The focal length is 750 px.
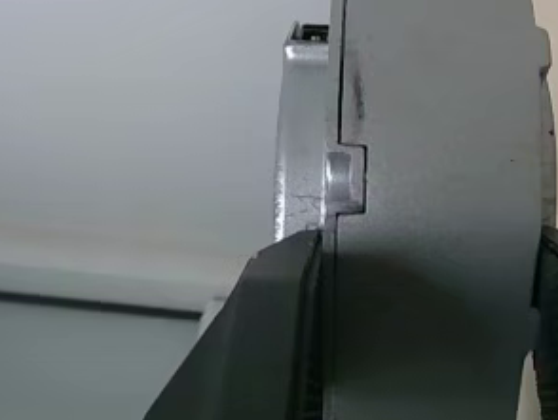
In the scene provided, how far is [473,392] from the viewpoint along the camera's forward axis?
0.094 m

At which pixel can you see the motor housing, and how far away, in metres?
(450, 170), 0.089 metres

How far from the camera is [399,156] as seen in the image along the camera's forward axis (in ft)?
0.295

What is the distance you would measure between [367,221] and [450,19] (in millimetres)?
30

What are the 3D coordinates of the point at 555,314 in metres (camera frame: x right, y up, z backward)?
(0.031, -0.012, -0.084)

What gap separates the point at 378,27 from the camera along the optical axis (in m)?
0.097

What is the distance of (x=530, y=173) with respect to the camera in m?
0.088

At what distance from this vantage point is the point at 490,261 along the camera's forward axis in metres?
0.088

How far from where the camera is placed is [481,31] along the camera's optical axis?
9.5 cm

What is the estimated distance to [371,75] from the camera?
0.308ft

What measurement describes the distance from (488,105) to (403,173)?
0.046 ft

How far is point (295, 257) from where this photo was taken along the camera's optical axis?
84 mm

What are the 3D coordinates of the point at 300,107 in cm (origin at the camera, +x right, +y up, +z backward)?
(0.3, 1.5, -10.6)

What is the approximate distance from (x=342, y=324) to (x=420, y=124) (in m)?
0.026
